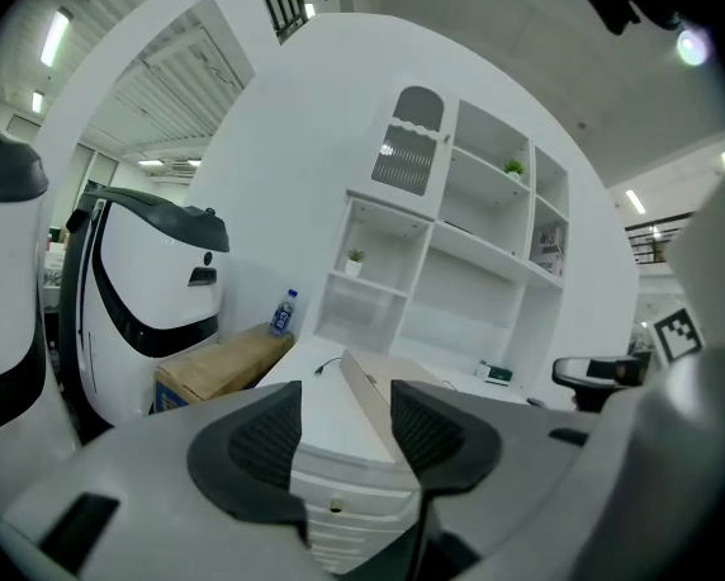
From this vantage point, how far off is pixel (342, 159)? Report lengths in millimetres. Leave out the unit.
878

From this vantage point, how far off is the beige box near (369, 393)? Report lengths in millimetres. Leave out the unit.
347

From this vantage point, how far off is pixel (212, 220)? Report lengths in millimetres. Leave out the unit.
570

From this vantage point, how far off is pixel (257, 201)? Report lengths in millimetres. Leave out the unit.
885

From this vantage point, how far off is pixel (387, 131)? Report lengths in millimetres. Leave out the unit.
553

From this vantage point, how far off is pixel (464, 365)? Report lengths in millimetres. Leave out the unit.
848

